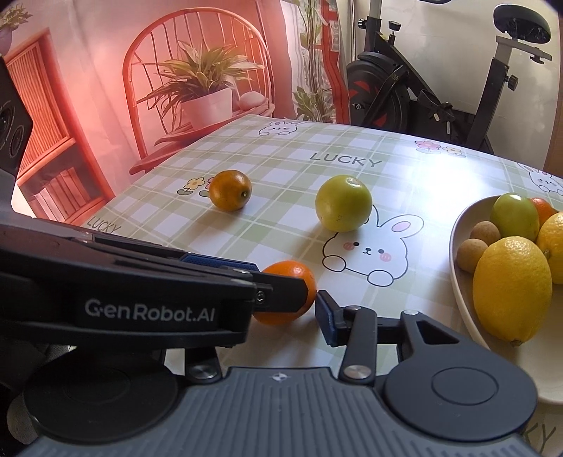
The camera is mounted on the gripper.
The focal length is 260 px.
Operator: Tell which is farther away: the surface at (456,77) or the surface at (499,294). Return JSON.
Robot: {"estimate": "surface at (456,77)"}
Operator: How much distance separates the camera from the surface at (333,39)? In mm, please. Return JSON.
Robot: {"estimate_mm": 838}
Operator: Compute the depth of the surface at (288,239) in camera coordinates. In mm, please. Return JSON.
Robot: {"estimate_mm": 222}
Operator: How far is the surface at (153,43) from me, looking through this camera? In mm, please. Return JSON.
Robot: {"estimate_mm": 429}
Operator: Can you estimate how far the surface at (153,43) is from the surface at (153,46)? In mm, please. Return JSON.
Robot: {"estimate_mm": 6}
Operator: What depth does the camera see the surface at (153,46) at? In mm, please. Return JSON.
Robot: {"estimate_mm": 433}
Operator: Could you work out the distance between the surface at (456,77) and the surface at (288,239)? In mm, please. Return JSON.
Robot: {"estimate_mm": 1223}
Operator: How far does the camera sit from the surface at (271,47)? In mm, please. Return JSON.
Robot: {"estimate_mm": 614}
